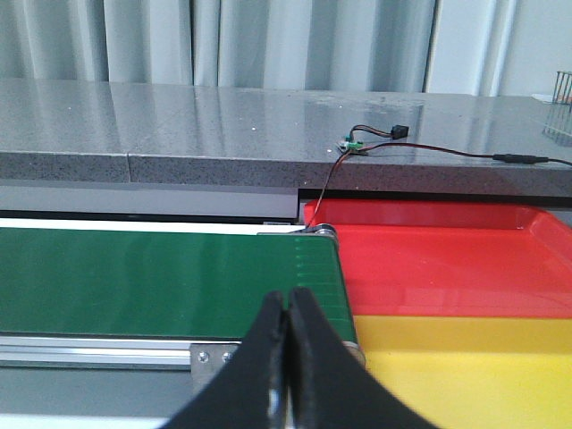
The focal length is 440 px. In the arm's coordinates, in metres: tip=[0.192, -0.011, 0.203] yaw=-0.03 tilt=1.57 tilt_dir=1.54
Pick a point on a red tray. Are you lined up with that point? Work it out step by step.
Red tray: pixel (417, 258)
Going straight down, the gripper lands: below the picture
Gap right in the picture ≈ 0.155 m
Gap up in the picture ≈ 0.371 m
Picture right, in the arm's axes = (cos(yaw), sin(yaw)) = (cos(-0.03), sin(-0.03)) = (1.000, -0.030)
Picture up, in the arm's axes = (-sin(yaw), cos(yaw)) = (0.030, 1.000)
Move = gap right * picture right + gap up * picture up = 0.155 * (1.000, -0.030) + 0.371 * (0.030, 1.000) = (0.166, 0.366) m
Goal = tip + move = (0.192, -0.011) + (0.166, 0.366) = (0.358, 0.355) m
Distance to move = sqrt(0.166^2 + 0.366^2) = 0.402 m
Lined up (within 0.02 m)? 0.402 >= 0.02, so no
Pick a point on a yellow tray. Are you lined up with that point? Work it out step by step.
Yellow tray: pixel (475, 373)
Going straight down, the gripper lands: below the picture
Gap right in the picture ≈ 0.151 m
Gap up in the picture ≈ 0.190 m
Picture right, in the arm's axes = (cos(yaw), sin(yaw)) = (cos(-0.03), sin(-0.03)) = (1.000, -0.030)
Picture up, in the arm's axes = (-sin(yaw), cos(yaw)) = (0.030, 1.000)
Move = gap right * picture right + gap up * picture up = 0.151 * (1.000, -0.030) + 0.190 * (0.030, 1.000) = (0.157, 0.185) m
Goal = tip + move = (0.192, -0.011) + (0.157, 0.185) = (0.349, 0.174) m
Distance to move = sqrt(0.157^2 + 0.185^2) = 0.243 m
Lined up (within 0.02 m)? 0.243 >= 0.02, so no
